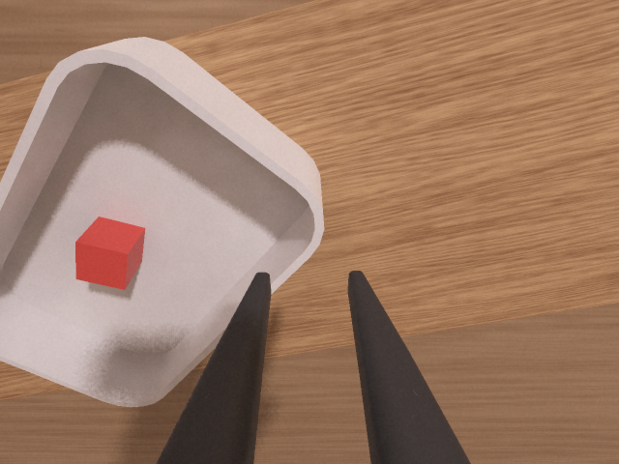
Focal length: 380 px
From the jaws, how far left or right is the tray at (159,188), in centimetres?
Left 7.8 centimetres.
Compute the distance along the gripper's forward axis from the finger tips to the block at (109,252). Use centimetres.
About 4.5 centimetres.
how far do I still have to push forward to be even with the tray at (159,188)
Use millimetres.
About 70 millimetres.
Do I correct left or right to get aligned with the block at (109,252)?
Left.
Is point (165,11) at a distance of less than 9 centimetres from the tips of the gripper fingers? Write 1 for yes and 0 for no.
0
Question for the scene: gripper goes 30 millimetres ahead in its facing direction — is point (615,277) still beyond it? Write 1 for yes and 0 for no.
1
